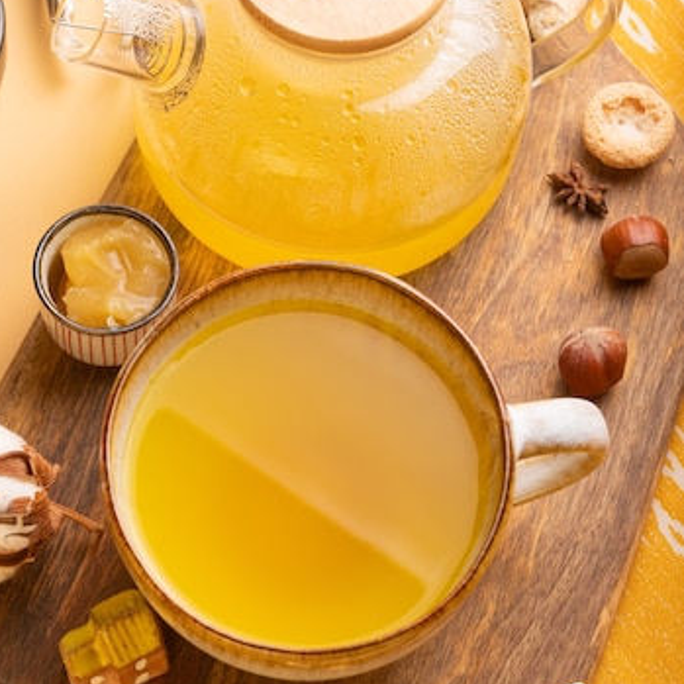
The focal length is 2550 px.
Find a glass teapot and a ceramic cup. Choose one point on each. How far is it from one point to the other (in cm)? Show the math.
Glass teapot: at (336, 65), depth ≈ 86.6 cm
Ceramic cup: at (322, 467), depth ≈ 87.4 cm
Gap across the image ≈ 13.7 cm
Depth gap = 87.4 - 86.6 = 0.8 cm
Straight-line distance = sqrt(gap across the image^2 + depth gap^2) = sqrt(13.7^2 + 0.8^2) = 13.7 cm
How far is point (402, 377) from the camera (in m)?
0.871
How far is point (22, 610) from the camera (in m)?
0.906
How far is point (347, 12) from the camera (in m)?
0.852
